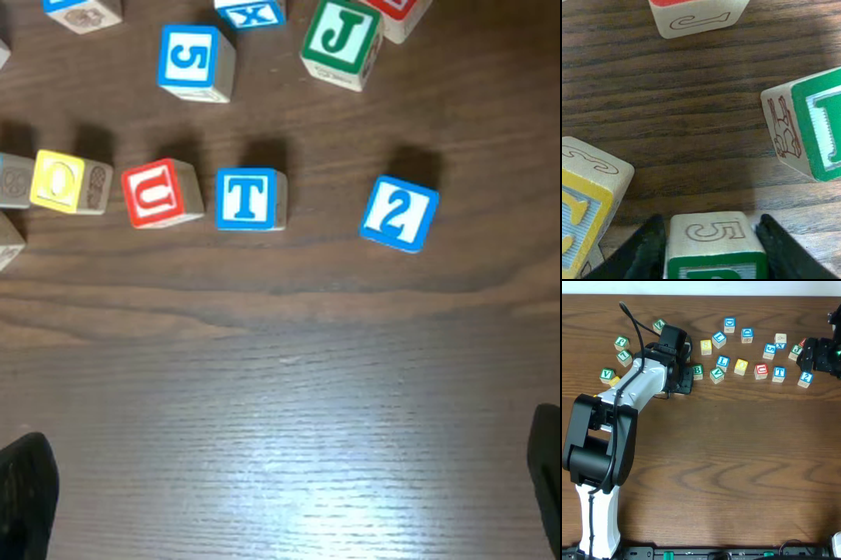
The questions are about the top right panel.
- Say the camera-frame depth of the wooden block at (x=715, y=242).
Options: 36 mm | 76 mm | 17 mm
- 76 mm
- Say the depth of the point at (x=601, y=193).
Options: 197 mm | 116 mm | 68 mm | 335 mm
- 68 mm
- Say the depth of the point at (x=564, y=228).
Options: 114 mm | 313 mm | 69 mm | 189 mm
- 69 mm
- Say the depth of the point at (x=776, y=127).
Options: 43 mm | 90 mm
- 90 mm
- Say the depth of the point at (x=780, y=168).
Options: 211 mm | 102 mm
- 102 mm
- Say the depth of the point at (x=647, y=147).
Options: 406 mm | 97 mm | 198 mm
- 97 mm
